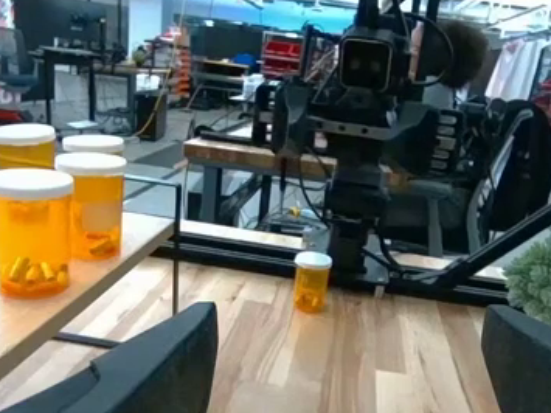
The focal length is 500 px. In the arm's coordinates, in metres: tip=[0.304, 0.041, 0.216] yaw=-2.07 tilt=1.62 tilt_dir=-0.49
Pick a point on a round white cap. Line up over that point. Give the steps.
Round white cap: at (24, 134)
Where the gripper would land: below the image
Offset right in the image: about -0.228 m
Offset up in the image: about 0.279 m
Image right, in the arm's axes = (cos(yaw), sin(yaw)) = (cos(-2.07), sin(-2.07)) = (-0.479, -0.878)
Image up, in the arm's axes = (-sin(yaw), cos(yaw)) = (0.878, -0.479)
Move = offset right * image right + offset up * image up = -0.228 * (-0.479, -0.878) + 0.279 * (0.878, -0.479) = (0.354, 0.067) m
New position = tip + move = (0.304, 0.041) + (0.354, 0.067) = (0.658, 0.108) m
Length of the move = sqrt(0.354^2 + 0.067^2) = 0.360 m
Lined up already (within 0.02 m)? 0.360 >= 0.02, so no
